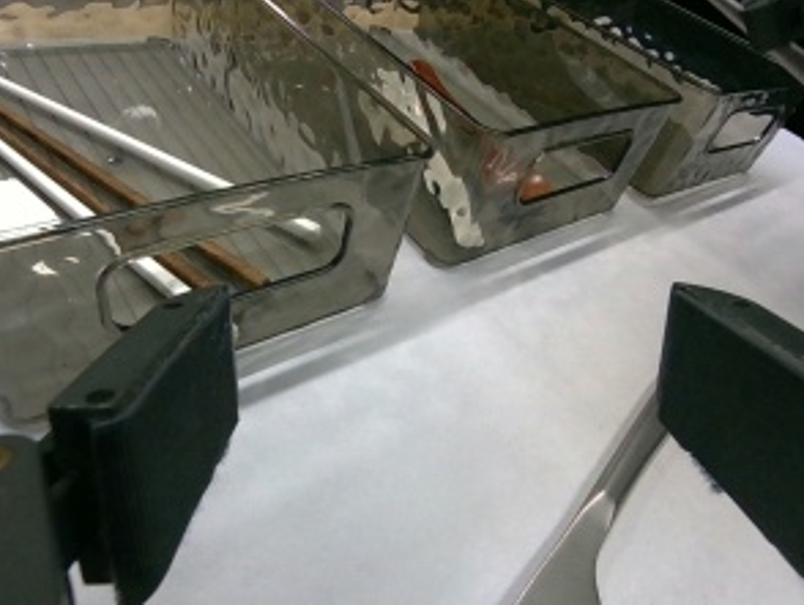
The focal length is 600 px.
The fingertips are 4 inches off the table.
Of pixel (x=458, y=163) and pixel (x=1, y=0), pixel (x=1, y=0) is lower.
